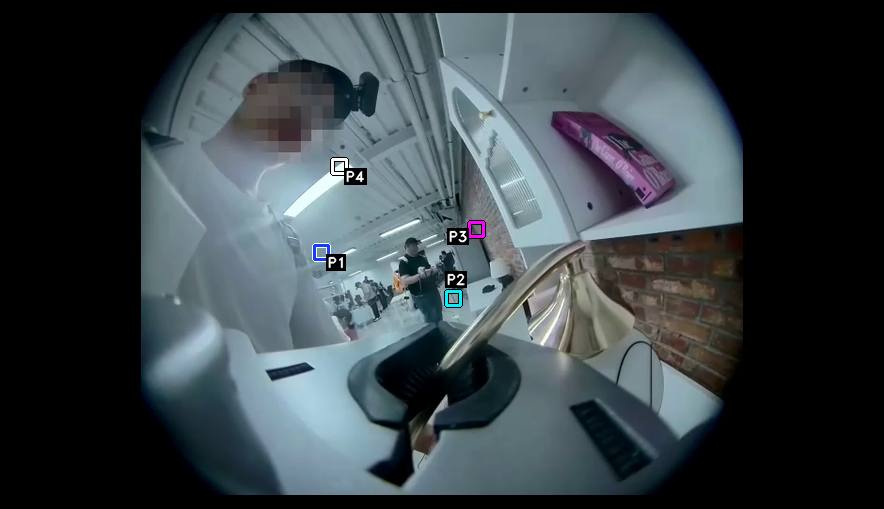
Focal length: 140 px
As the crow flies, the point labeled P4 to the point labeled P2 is 4.1 m.
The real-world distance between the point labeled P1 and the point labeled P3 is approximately 4.3 m.
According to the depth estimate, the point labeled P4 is 1.1 m from the camera.
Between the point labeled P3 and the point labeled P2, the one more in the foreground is the point labeled P3.
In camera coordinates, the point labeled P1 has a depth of 3.5 m.
